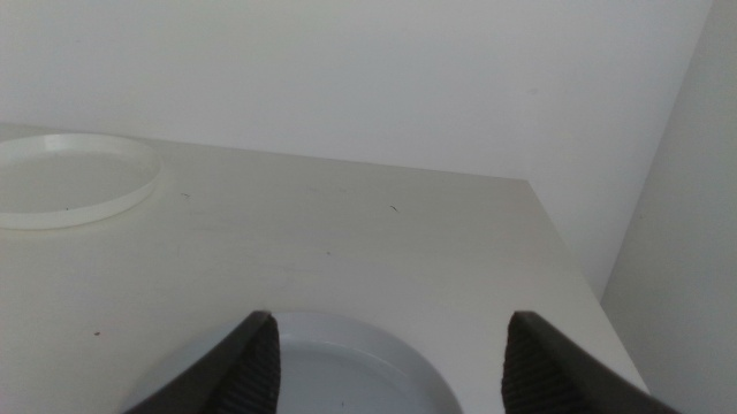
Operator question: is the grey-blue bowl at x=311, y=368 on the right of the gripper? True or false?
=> false
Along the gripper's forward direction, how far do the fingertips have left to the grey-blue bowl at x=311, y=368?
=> approx. 17.2 cm
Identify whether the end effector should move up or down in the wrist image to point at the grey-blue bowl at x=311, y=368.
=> down
